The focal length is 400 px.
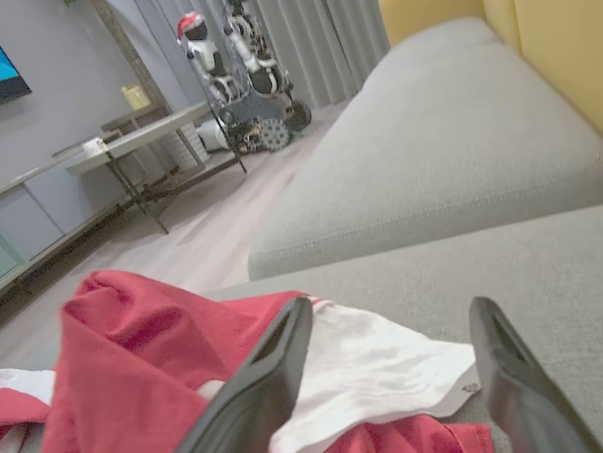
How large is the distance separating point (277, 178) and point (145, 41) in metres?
2.191

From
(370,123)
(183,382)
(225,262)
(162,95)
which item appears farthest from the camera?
(162,95)

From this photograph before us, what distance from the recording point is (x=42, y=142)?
9.203ft

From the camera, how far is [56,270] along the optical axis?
2516 millimetres

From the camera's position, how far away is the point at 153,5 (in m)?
3.854

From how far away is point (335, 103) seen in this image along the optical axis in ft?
12.119

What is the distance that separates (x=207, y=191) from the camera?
267.3 cm

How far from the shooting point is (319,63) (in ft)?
11.793

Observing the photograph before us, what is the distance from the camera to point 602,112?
1.702 ft

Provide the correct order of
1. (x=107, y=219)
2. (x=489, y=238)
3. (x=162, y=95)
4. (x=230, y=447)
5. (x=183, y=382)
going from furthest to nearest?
(x=162, y=95) → (x=107, y=219) → (x=489, y=238) → (x=183, y=382) → (x=230, y=447)

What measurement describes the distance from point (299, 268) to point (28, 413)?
339mm

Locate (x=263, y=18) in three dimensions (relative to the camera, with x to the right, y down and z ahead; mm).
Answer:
(-281, -1671, 3587)

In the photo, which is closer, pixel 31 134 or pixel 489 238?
pixel 489 238

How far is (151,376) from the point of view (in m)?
0.165

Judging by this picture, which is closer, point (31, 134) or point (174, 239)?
point (174, 239)

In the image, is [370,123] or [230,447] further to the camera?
[370,123]

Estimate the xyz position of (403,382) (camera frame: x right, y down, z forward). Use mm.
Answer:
(52, 81, 196)

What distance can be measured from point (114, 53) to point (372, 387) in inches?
150.07

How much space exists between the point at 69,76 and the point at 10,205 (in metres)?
1.257

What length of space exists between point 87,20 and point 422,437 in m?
3.839

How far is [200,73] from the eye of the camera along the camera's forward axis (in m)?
3.608

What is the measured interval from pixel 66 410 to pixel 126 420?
0.154 feet

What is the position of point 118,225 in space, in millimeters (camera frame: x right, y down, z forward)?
(-1131, 7, 2834)
